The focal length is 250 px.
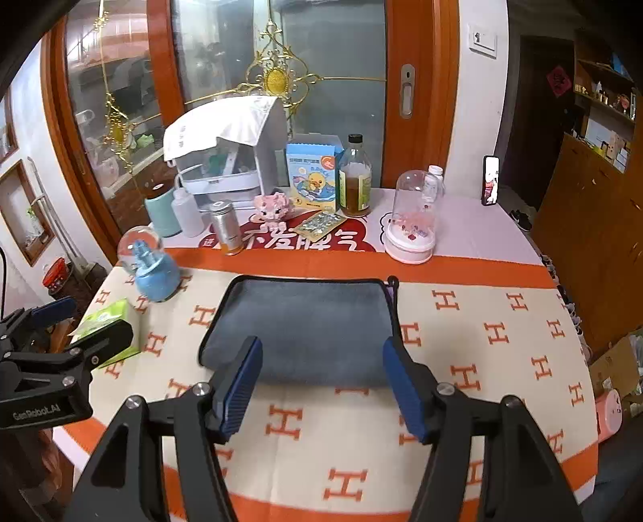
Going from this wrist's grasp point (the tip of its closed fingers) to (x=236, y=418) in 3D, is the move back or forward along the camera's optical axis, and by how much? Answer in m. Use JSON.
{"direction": "back", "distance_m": 0.051}

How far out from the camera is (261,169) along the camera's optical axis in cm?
55.3

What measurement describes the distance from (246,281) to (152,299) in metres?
0.207

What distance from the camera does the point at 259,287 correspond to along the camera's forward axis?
42.8 cm

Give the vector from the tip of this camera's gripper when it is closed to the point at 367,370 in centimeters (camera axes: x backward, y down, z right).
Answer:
(-17.3, 8.6, 5.7)

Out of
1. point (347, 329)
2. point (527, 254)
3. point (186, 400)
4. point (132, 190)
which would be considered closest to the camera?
point (186, 400)

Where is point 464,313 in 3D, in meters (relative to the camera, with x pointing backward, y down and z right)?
(-0.376, 0.065, 0.249)

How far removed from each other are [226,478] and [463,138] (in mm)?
898

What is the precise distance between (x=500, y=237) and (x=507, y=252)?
0.194 ft

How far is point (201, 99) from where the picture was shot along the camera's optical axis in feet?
1.738

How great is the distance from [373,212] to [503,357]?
446 mm

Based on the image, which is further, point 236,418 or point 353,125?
point 353,125

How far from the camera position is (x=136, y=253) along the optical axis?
0.367 metres

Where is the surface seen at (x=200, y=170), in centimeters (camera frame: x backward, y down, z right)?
(-55.6, -28.4, -32.5)

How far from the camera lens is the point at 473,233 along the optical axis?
20.84 inches

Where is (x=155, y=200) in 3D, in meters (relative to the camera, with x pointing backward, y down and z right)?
(-0.496, -0.191, -0.423)

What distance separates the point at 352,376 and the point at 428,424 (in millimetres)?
244

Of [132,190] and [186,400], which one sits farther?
[132,190]

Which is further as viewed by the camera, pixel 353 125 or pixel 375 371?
pixel 353 125

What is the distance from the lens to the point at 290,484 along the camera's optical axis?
0.219 meters

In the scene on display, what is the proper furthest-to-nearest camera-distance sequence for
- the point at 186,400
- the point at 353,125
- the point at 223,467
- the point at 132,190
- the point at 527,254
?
the point at 132,190
the point at 353,125
the point at 527,254
the point at 223,467
the point at 186,400

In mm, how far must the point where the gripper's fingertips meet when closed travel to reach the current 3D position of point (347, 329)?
241

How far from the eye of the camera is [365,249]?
0.503 m

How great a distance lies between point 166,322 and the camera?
15.39 inches

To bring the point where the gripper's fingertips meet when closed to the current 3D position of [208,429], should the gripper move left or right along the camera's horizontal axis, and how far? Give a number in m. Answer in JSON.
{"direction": "left", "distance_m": 0.040}

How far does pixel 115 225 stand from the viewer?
0.945 meters

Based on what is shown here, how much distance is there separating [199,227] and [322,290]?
383 mm
